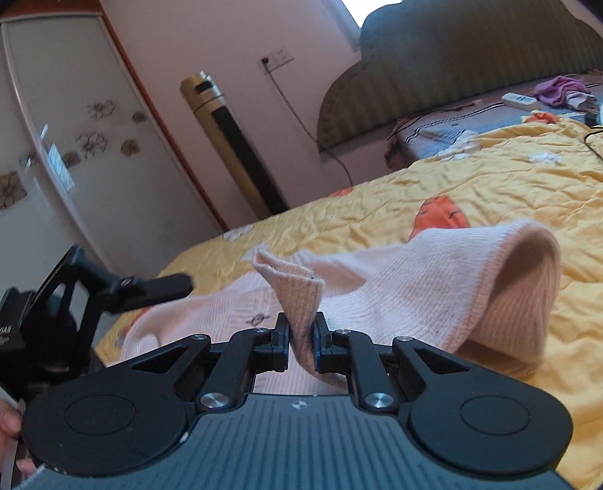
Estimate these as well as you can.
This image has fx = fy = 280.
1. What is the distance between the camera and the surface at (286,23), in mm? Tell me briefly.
I'd say 984 mm.
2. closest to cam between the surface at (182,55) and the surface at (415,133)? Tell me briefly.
I'd say the surface at (415,133).
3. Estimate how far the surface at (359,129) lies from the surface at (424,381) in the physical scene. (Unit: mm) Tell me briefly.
My estimate is 1277 mm.
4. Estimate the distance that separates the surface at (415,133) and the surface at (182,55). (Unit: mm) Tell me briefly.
I'd say 1219 mm.
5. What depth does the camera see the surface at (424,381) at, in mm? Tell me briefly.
Roughly 61 mm.
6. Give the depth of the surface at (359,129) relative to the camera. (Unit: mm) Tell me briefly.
1166 mm.
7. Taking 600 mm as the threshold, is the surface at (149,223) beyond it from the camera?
Yes.
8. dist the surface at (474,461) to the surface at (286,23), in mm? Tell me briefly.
Around 1457 mm, point to point.
